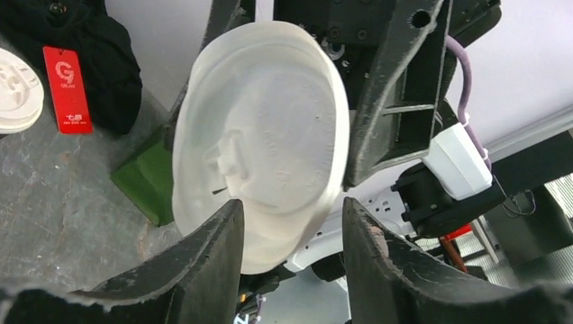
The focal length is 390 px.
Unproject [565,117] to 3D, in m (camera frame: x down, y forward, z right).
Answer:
(-0.088, 0.748, 0.552)

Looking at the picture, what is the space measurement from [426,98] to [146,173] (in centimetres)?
46.1

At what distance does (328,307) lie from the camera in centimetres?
96.1

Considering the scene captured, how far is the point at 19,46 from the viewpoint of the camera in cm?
53.2

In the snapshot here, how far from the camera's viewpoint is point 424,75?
0.186 metres

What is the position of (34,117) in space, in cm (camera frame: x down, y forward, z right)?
(-4.4, 38.5, -24.7)

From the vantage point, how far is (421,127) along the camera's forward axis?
192 mm

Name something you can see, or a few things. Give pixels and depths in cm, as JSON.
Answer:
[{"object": "lid", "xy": [259, 135], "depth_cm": 16.3}]

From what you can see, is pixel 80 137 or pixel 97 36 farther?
pixel 97 36

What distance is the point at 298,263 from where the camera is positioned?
1.937 ft

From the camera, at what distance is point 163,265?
3.29 inches

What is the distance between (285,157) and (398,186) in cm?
42.4

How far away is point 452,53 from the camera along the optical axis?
0.288 m

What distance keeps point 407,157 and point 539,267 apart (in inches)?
175.63

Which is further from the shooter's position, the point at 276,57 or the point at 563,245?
the point at 563,245

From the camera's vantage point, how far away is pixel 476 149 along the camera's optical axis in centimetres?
44.5

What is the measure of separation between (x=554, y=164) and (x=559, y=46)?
1.002 ft

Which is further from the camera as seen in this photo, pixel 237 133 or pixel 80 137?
pixel 80 137
